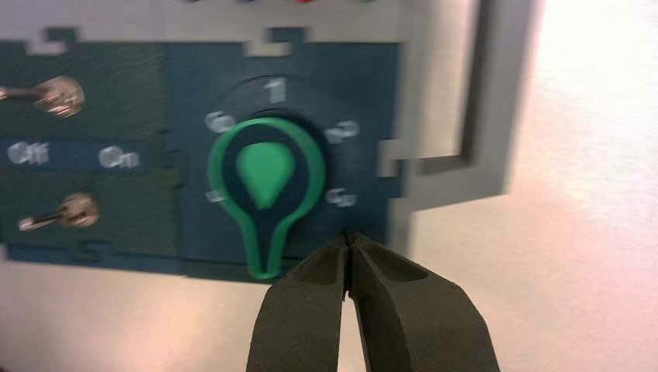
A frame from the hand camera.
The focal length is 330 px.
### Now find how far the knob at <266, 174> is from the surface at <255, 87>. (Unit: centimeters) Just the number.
4

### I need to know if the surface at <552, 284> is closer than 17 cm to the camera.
Nope.

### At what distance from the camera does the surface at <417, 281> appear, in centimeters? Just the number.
9

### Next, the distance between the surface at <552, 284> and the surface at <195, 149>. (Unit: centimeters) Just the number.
26

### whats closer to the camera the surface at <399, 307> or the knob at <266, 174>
surface at <399, 307>

